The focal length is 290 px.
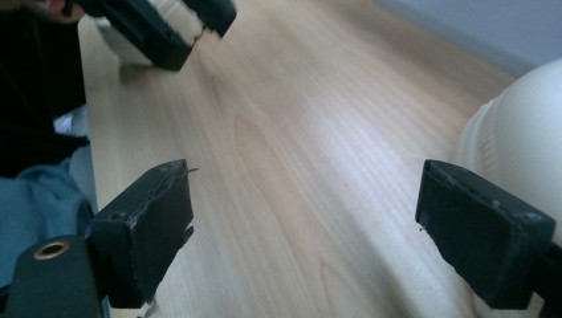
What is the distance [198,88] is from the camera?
0.259m

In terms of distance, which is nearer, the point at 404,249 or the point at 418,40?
the point at 404,249

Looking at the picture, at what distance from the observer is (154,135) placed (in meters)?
0.243

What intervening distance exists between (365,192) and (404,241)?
34mm

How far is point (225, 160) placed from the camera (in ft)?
0.687

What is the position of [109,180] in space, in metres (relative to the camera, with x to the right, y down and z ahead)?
(-0.138, 0.018, 0.231)

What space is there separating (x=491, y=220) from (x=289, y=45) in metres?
0.224

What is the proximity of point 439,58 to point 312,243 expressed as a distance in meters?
0.159

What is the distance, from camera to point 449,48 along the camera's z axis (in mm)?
208

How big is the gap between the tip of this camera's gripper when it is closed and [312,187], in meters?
0.071

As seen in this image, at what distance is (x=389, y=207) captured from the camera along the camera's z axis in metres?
0.163

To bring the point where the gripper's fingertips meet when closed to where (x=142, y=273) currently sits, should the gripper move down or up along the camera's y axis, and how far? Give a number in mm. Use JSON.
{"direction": "down", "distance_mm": 19}

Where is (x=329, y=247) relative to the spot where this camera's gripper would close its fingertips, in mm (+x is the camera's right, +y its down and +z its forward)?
(19, 43, 49)

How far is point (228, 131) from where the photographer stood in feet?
0.731

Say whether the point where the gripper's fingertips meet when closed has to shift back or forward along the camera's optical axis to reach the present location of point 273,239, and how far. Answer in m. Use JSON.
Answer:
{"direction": "forward", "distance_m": 0.059}

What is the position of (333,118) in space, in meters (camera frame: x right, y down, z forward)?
(0.037, -0.028, 0.203)

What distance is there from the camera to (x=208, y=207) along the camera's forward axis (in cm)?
19.4

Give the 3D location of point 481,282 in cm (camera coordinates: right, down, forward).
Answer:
(4.9, 3.0, 7.0)

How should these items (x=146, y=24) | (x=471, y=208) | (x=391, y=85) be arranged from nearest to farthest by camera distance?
(x=471, y=208), (x=146, y=24), (x=391, y=85)

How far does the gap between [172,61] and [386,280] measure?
0.511ft

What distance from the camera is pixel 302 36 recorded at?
0.256 metres

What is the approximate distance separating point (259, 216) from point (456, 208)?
0.122 m

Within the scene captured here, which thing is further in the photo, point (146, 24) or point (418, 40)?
point (418, 40)

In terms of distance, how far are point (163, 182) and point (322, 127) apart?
0.467 feet

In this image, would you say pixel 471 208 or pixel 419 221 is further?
pixel 419 221

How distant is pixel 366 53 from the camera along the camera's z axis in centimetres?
22.6

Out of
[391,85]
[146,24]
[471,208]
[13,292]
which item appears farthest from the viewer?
[391,85]
